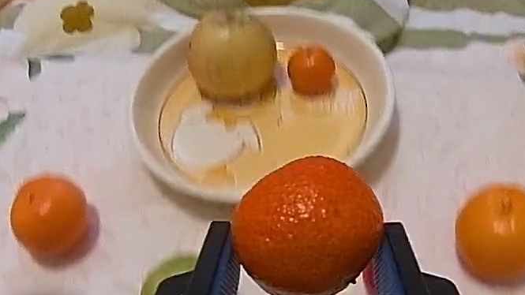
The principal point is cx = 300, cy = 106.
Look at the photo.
In inches, what is the displacement from the camera's optical center to the mandarin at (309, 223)? Use the axes x right, y down, z forward. (0.0, 0.9, 4.1)
